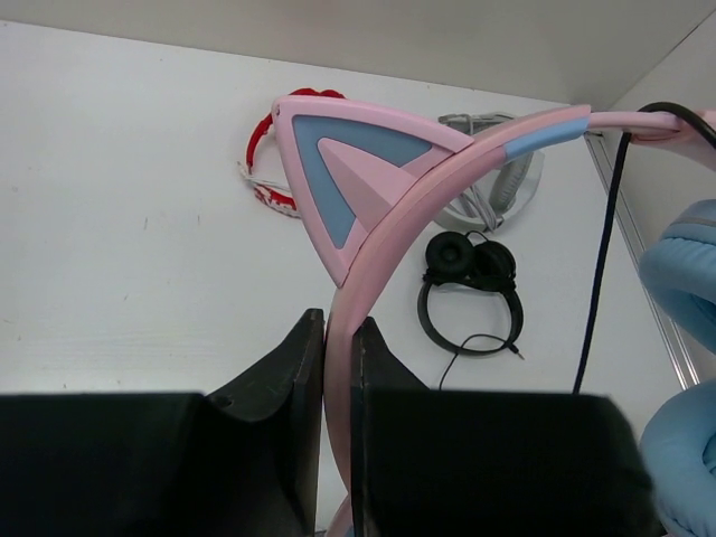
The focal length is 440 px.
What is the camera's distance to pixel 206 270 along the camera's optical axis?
552mm

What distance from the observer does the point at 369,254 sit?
0.114 meters

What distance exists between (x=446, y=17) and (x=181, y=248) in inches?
21.22

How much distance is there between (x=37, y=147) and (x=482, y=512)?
69.3cm

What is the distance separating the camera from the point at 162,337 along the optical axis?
0.506 meters

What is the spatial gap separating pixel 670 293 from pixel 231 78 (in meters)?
0.696

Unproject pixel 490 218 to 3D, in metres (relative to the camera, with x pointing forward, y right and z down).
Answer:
(0.650, 0.196, -0.080)

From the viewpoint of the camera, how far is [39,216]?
0.520 metres

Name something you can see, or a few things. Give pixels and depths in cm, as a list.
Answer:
- pink headband (449, 180): 10.9 cm

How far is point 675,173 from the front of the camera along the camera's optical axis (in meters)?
0.797

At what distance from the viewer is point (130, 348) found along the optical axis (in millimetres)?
491

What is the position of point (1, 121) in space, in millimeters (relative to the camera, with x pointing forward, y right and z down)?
(555, -454, -193)

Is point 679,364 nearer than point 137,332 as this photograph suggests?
No

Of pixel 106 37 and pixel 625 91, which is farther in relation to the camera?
pixel 625 91

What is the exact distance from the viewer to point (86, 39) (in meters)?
0.640

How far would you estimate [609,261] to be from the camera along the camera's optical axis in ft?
2.478

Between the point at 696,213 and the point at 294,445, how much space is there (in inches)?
5.16

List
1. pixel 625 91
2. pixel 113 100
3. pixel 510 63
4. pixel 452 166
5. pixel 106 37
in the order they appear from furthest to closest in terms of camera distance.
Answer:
pixel 625 91, pixel 510 63, pixel 106 37, pixel 113 100, pixel 452 166
